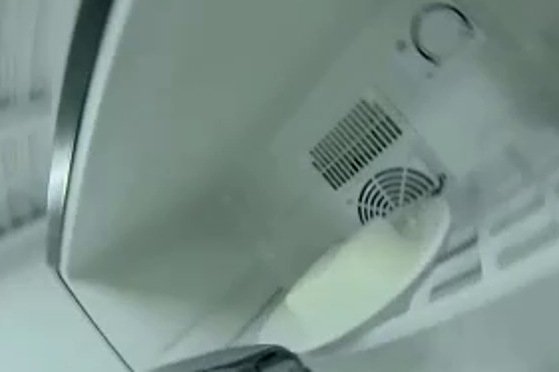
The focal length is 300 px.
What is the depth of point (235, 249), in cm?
34.3
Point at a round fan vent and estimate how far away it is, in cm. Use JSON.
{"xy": [388, 191], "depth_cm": 28.0}
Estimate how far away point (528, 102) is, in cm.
18.6
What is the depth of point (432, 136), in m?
0.239
